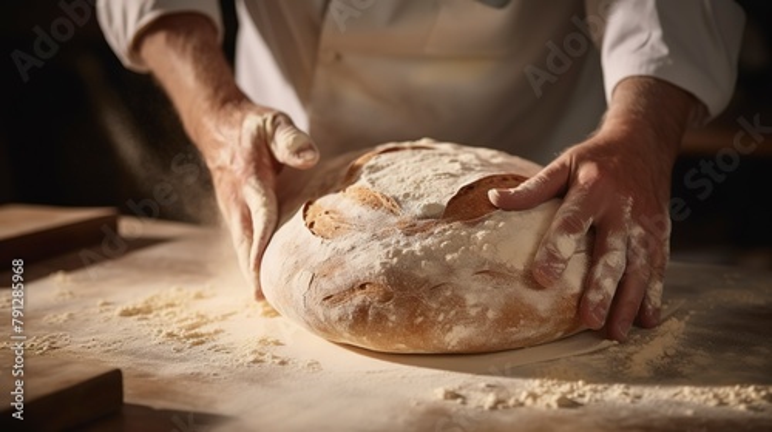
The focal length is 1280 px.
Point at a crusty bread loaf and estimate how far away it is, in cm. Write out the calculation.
Position in the image: (419, 255)
Edge pixels: (274, 239), (585, 273)
Apparent size = √((585 - 274)² + (273 - 239)²) = 313 px
Real size ≈ 29.0 cm
Depth = focal length · real size / apparent size = 1280 · 29.0 / 313 = 118.6 cm
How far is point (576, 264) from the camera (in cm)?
119.9
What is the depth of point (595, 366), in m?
1.159
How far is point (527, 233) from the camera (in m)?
1.191
